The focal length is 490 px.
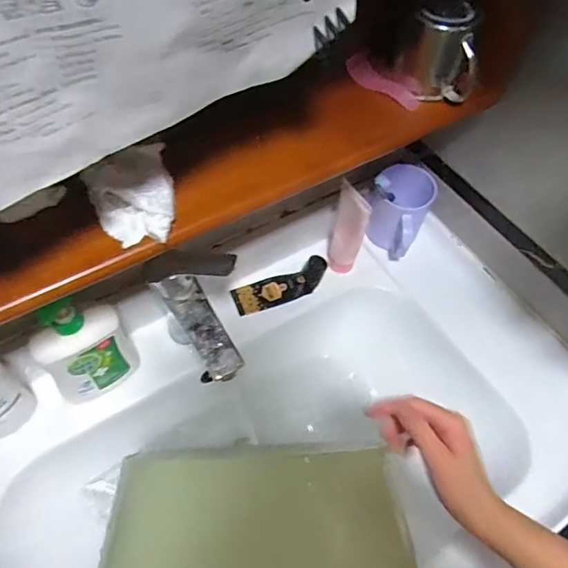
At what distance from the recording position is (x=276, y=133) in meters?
0.499

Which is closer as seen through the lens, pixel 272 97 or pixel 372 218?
pixel 272 97

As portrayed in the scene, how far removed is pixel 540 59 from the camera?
0.514m

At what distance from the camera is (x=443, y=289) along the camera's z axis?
2.351 ft

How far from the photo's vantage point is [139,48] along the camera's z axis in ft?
0.848

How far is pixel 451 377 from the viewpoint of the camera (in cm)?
69.6

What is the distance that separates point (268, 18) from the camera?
300mm

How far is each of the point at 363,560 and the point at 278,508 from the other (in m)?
0.073

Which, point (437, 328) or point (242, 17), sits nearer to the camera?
point (242, 17)

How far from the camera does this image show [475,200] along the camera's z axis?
26.85 inches

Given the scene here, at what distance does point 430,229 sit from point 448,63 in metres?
0.296

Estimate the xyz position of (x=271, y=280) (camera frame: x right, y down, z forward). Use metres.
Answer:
(-0.018, -0.006, 0.721)

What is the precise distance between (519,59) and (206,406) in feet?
2.043

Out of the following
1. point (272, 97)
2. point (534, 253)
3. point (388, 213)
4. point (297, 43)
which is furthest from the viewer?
point (388, 213)

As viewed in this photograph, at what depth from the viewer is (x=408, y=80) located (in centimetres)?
52.9

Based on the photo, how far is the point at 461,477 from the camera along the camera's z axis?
39.2cm

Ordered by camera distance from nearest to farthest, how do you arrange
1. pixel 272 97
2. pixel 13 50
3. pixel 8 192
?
pixel 13 50 < pixel 8 192 < pixel 272 97

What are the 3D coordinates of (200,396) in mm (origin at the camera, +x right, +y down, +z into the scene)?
(-130, 176, 763)

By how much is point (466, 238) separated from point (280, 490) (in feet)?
1.639

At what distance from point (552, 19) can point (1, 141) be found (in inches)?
20.12

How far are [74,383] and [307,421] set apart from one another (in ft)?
1.154

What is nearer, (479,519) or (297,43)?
(297,43)

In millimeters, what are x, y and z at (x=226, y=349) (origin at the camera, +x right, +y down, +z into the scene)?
(-63, 72, 537)
